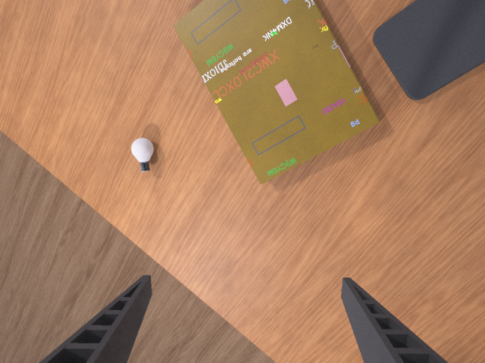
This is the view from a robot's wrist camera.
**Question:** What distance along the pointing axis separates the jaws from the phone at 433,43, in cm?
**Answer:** 19.4 centimeters or so.

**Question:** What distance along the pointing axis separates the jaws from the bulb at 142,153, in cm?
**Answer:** 26.5 centimeters or so.

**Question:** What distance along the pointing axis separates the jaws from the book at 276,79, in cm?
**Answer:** 22.5 centimeters or so.

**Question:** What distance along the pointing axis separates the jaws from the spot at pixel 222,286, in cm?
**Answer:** 24.5 centimeters or so.

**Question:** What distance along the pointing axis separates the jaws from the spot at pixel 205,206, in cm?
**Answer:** 26.0 centimeters or so.

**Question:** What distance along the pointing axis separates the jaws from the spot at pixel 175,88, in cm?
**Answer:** 28.2 centimeters or so.

